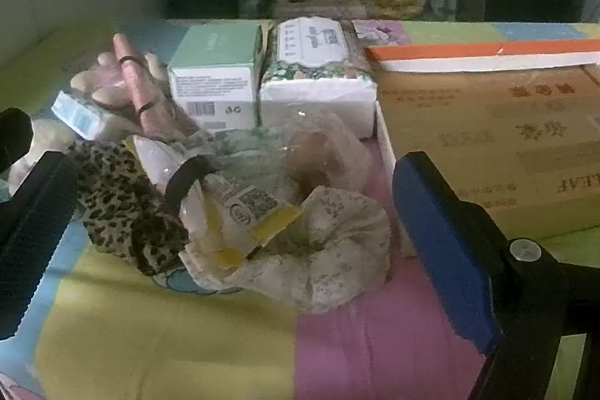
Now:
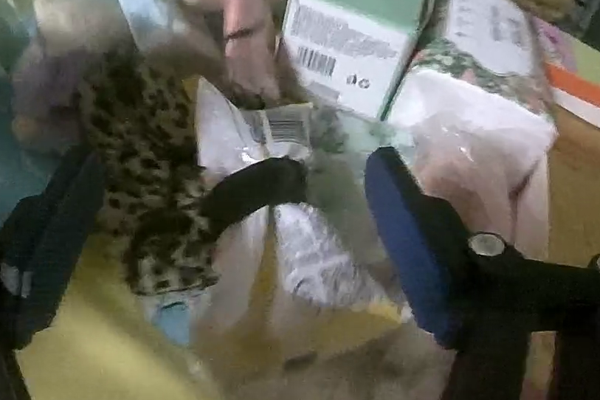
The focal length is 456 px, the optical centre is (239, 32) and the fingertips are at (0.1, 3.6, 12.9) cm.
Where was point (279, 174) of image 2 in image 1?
[197, 163]
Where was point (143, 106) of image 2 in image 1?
[105, 167]
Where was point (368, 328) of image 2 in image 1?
[283, 219]
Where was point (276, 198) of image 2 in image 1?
[200, 174]
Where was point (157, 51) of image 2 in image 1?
[99, 136]
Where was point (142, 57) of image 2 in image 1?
[92, 142]
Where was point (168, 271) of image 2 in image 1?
[161, 249]
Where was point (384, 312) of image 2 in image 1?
[289, 208]
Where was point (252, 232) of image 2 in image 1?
[194, 196]
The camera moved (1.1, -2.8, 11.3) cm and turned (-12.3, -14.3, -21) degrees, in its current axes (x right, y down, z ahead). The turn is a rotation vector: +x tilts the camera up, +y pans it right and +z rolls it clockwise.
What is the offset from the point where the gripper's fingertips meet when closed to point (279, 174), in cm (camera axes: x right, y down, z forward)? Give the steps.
Same point in image 1: (197, 163)
Lens distortion: small
With the camera's turn undone = (197, 163) rotated by (12.3, 14.3, 21) degrees = (284, 61)
Shift in y = 61 − 174 = -113 px
Pixels from centre = 61 − 32 = 29 px
Depth = (focal length × move down − pixels from centre × move ahead) ÷ shift = (456 × (-2.8) − 29 × 11.3) ÷ (-113) = (-1276.8 − 327.7) ÷ (-113) = -1604.5 ÷ (-113) = 14.2 cm
Right of the camera ≈ 1.3 cm
Down from the camera ≈ 4.6 cm
Offset = (right, down, depth) − fingertips = (1.3, 4.6, 14.2) − (0.1, 3.6, 12.9) = (1.2, 1.0, 1.3) cm
Is that point where the fingertips would close? maybe
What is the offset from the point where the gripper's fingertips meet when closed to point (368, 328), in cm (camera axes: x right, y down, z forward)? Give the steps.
Same point in image 1: (283, 219)
Lens distortion: too large to triangulate
Depth ≈ 11.3 cm
Right of the camera ≈ 3.9 cm
Down from the camera ≈ 9.0 cm
Offset = (right, down, depth) − fingertips = (3.9, 9.0, 11.3) − (0.1, 3.6, 12.9) = (3.8, 5.4, -1.6) cm
Is that point where the fingertips would close? no
